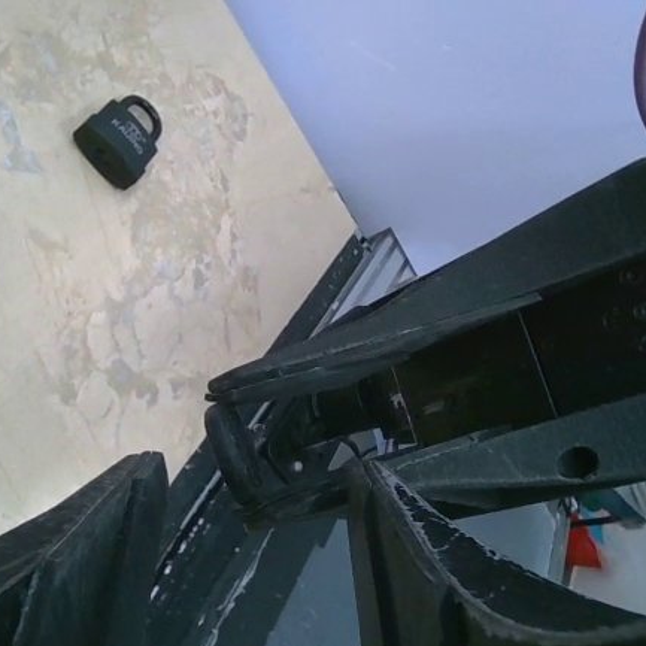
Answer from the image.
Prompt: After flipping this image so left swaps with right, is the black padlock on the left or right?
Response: right

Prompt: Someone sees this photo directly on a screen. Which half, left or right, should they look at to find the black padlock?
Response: left

